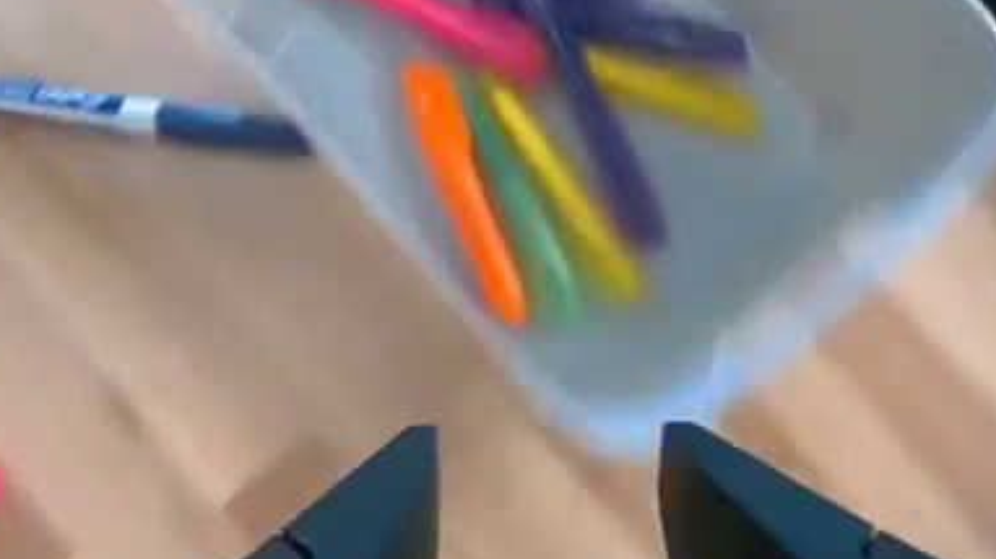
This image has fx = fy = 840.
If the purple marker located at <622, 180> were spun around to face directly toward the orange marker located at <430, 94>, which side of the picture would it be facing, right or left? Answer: left
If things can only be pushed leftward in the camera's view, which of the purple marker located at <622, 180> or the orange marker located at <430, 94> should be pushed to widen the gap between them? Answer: the orange marker
